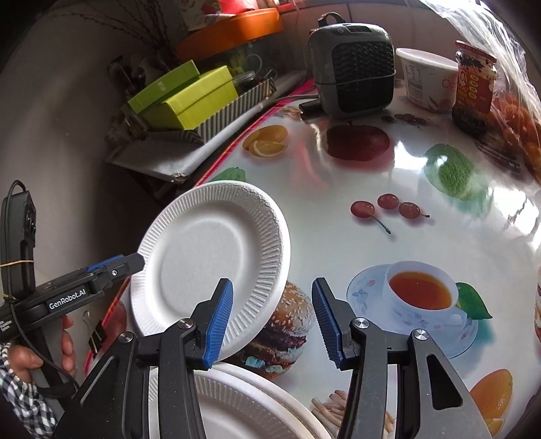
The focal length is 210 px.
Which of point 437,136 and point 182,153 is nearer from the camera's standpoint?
point 437,136

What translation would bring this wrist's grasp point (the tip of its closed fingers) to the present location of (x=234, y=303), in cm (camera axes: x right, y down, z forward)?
(-2.8, 1.9, 1.8)

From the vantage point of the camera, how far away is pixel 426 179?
155 mm

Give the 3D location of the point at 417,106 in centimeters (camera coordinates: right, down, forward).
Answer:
(23.4, -19.6, 22.4)

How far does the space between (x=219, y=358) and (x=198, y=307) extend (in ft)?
0.186

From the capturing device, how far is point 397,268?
127 mm

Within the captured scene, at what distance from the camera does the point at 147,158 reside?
1.408ft

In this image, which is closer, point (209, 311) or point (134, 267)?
point (209, 311)

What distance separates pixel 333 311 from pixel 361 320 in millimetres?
14

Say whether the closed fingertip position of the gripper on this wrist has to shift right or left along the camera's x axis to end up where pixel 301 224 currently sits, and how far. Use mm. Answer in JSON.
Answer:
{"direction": "right", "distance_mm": 25}

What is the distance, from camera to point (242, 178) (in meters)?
0.234

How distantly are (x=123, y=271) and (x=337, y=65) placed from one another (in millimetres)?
307

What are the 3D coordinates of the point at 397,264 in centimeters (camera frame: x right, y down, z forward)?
(9.2, 2.5, 12.9)

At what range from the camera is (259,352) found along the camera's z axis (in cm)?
12.7

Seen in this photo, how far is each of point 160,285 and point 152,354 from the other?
13.7 centimetres

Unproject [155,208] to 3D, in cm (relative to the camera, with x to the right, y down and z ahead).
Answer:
(-59.3, -10.9, 95.1)

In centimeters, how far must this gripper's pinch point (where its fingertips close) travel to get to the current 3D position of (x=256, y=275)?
2.5

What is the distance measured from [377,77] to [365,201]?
17.2cm

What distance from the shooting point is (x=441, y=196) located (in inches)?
5.54

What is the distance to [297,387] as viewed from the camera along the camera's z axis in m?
0.106

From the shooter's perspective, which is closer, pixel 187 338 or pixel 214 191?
pixel 187 338

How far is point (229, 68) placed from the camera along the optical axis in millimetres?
397

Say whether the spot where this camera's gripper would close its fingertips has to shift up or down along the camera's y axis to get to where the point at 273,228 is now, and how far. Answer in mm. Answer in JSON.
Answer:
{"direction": "up", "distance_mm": 37}

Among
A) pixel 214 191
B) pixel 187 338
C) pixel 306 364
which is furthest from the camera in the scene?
pixel 214 191

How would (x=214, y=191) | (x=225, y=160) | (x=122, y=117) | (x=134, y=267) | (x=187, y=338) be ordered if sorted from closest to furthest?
(x=187, y=338) → (x=134, y=267) → (x=214, y=191) → (x=225, y=160) → (x=122, y=117)

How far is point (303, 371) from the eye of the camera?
0.364ft

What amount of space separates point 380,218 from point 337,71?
173mm
